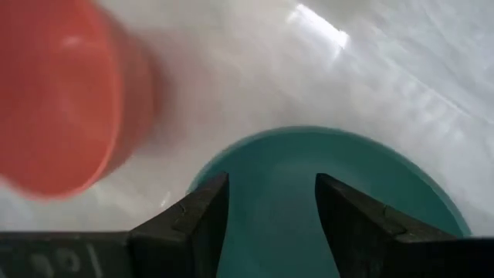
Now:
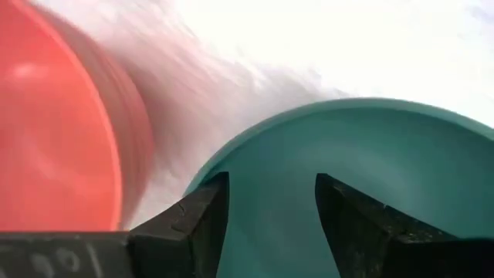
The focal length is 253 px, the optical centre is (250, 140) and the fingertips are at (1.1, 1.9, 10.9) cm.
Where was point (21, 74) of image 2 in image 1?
[67, 44]
